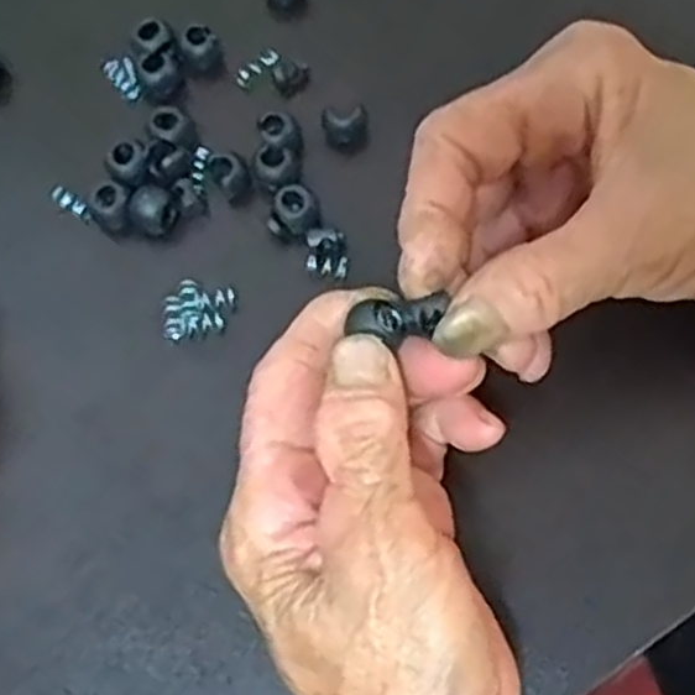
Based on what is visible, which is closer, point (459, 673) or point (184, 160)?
point (459, 673)

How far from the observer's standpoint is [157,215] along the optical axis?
315mm

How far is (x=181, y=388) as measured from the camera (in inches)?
12.04

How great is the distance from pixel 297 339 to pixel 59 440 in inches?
4.16

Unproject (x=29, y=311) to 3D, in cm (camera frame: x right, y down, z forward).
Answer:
(-10.8, -1.1, 32.4)

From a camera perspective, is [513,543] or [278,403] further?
[513,543]

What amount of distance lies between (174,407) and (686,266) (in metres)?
0.167

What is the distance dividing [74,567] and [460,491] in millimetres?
122

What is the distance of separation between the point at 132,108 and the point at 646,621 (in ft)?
0.824

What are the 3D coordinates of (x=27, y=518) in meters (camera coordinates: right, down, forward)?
(-0.099, 0.054, 0.293)

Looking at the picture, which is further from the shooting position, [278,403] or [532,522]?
[532,522]

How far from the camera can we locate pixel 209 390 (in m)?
0.305

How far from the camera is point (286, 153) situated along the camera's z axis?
318 millimetres

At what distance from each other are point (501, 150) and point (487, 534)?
12.1cm

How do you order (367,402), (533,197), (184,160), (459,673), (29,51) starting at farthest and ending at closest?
(29,51) → (184,160) → (533,197) → (367,402) → (459,673)

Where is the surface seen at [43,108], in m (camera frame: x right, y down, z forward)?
(-0.109, -0.086, 0.351)

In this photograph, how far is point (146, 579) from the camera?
282 mm

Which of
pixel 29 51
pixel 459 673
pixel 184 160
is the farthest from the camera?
pixel 29 51

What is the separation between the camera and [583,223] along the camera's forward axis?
0.752 feet

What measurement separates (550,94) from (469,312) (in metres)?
0.060

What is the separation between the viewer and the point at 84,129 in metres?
0.345

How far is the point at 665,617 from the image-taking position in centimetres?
27.2

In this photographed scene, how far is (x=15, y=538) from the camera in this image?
11.45 inches
